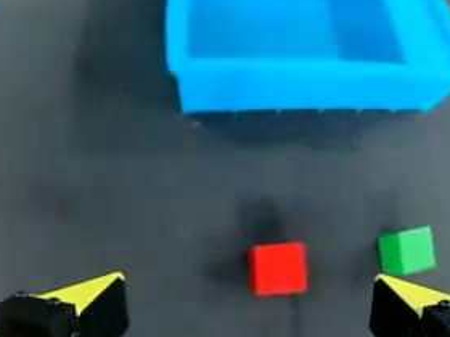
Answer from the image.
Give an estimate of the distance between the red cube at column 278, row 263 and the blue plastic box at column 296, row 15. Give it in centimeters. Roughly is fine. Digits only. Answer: 22
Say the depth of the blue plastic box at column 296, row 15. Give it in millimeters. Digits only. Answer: 294
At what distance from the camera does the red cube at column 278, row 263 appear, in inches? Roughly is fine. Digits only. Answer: 8
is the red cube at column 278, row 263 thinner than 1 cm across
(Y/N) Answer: N
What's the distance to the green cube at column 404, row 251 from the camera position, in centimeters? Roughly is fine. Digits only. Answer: 21
